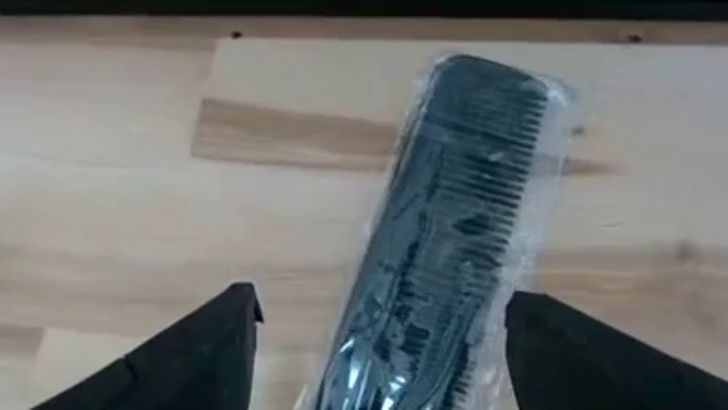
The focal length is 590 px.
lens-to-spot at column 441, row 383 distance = 5 inches
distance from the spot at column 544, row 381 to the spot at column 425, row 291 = 2 inches
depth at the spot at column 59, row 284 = 6 inches
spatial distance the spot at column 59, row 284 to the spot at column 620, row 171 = 5 inches
